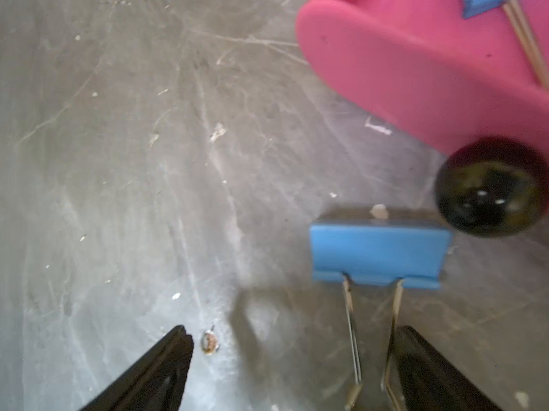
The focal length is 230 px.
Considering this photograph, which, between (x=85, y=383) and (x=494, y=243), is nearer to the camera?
(x=494, y=243)

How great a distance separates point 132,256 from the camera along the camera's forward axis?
0.138m

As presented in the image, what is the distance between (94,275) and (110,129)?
0.281 ft

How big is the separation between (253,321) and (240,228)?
0.142 feet

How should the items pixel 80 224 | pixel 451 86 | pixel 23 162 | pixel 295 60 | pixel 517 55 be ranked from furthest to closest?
pixel 23 162 > pixel 80 224 > pixel 295 60 > pixel 517 55 > pixel 451 86

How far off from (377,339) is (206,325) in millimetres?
82

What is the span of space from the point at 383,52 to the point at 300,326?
4.20 inches

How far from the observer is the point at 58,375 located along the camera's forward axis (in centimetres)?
14.2

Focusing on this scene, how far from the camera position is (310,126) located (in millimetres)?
119

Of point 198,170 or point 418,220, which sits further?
point 198,170

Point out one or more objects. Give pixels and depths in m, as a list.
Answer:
- knob [493, 186]: 0.064 m

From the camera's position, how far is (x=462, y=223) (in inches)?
2.80

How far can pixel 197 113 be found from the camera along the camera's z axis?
0.139 metres

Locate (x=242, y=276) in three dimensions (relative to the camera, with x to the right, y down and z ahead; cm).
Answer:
(-1.6, 3.3, 11.8)

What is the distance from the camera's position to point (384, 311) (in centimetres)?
9.8

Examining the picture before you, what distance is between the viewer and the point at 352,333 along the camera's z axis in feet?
0.331

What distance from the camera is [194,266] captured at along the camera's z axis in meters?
0.126

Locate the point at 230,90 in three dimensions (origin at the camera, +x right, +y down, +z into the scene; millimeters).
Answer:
(-25, -62, 135)
